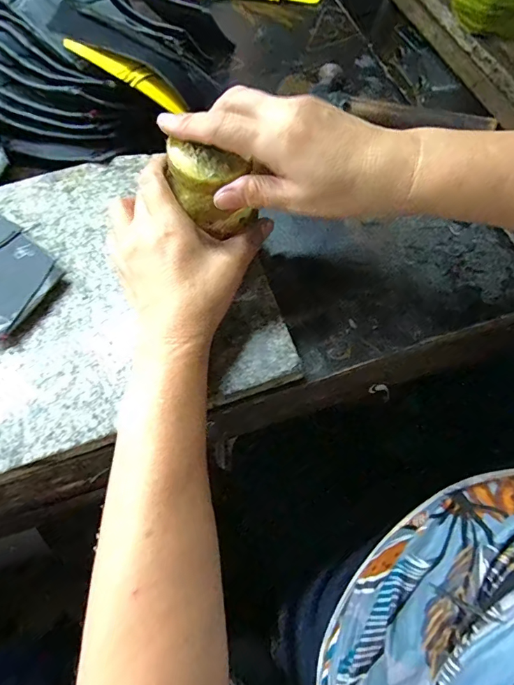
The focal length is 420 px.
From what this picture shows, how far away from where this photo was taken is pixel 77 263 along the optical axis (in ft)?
1.177

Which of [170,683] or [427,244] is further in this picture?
[427,244]

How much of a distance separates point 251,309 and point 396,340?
0.115 m

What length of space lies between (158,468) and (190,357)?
0.223 feet

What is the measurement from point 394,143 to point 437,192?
0.038 metres

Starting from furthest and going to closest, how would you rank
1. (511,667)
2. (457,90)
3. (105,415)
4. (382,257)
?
1. (457,90)
2. (382,257)
3. (105,415)
4. (511,667)

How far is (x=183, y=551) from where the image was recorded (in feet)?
0.768

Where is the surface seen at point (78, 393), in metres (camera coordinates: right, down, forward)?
(-0.127, 0.036, 0.310)

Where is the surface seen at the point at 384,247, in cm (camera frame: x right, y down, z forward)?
(11.0, -8.2, 35.8)

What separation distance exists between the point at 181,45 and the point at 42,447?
41.0 centimetres

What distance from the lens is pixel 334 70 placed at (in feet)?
1.427

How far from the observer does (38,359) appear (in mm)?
323

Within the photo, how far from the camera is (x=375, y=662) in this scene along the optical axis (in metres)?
0.311

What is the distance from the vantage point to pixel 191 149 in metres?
0.267

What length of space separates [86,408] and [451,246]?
1.041 feet

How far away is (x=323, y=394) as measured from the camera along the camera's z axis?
376 mm

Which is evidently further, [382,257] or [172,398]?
[382,257]

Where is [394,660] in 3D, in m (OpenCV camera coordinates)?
(0.092, 0.212, 0.291)

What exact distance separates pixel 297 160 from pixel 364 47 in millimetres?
358

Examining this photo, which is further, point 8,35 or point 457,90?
point 457,90

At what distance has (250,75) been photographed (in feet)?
1.595

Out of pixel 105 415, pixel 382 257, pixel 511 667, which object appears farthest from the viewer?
pixel 382 257

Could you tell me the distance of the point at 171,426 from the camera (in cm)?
25.0
